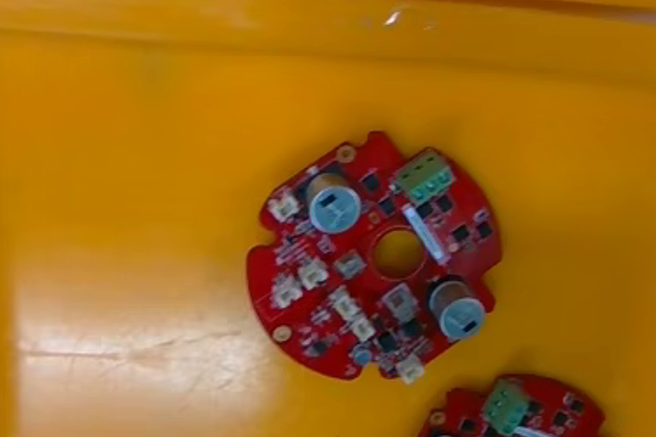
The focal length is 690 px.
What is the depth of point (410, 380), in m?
0.255
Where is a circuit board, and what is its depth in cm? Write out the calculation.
Pixel: (321, 282)
Endpoints: (274, 337), (477, 185)
Apparent size = sqrt((477 - 274)^2 + (337 - 185)^2) = 254 px
True size: about 9.0 cm
Distance = focal length * true size / apparent size = 690 * 9.0 / 254 = 24.4 cm
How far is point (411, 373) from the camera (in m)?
0.254
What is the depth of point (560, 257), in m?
0.261
